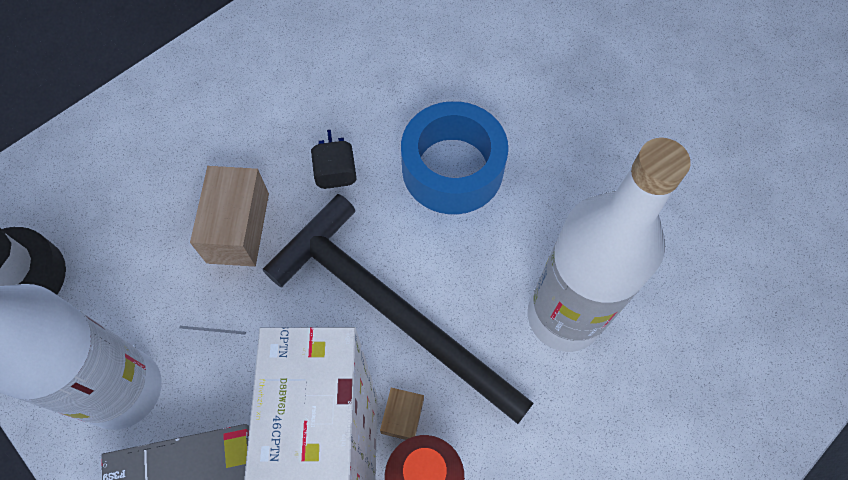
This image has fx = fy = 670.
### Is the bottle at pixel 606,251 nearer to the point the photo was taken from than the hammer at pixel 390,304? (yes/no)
Yes.

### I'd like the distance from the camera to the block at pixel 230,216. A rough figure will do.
Roughly 65 centimeters.

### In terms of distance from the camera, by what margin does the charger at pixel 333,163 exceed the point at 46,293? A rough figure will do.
Roughly 23 centimeters.

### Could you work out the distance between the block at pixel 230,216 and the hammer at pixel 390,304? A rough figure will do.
Roughly 18 centimeters.

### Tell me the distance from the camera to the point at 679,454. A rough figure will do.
Roughly 62 centimeters.

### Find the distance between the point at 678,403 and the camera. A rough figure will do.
Roughly 63 centimeters.

